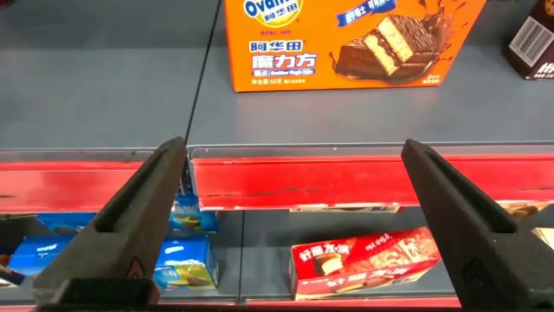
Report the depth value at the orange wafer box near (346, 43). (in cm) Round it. About 21 cm from the camera.
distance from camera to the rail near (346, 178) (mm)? Depth: 208 mm.
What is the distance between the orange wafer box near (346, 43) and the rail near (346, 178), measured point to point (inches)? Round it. About 4 in apart.
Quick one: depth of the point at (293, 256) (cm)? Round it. Approximately 46 cm.
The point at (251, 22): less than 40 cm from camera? yes
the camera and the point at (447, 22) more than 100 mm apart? yes
